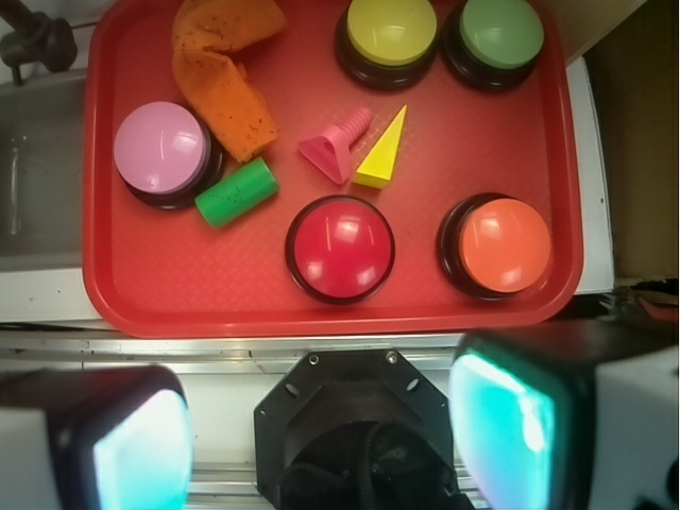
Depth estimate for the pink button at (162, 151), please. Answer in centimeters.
Depth: 25.8 cm.

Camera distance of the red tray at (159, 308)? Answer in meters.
That's 0.283 m.

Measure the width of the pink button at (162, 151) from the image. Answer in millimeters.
roughly 71 mm

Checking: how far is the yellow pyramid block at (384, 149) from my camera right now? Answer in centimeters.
26.0 cm.

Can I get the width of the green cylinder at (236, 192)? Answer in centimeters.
Around 3.0 cm across.

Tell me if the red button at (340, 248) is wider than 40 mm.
yes

